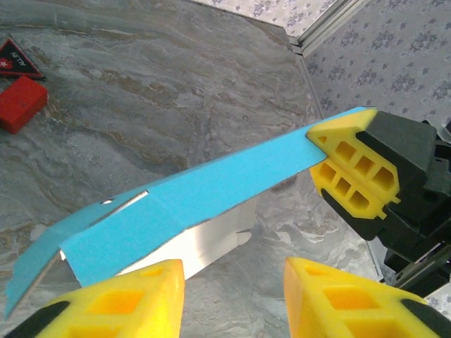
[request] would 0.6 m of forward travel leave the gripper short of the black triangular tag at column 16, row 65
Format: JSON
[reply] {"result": false}
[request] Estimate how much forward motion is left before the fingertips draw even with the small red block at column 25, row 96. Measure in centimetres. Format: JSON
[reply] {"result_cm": 25.0}
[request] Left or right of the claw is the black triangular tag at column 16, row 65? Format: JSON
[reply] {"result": "left"}
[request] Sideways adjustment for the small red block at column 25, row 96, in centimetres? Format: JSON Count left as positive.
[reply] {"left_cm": 24.0}
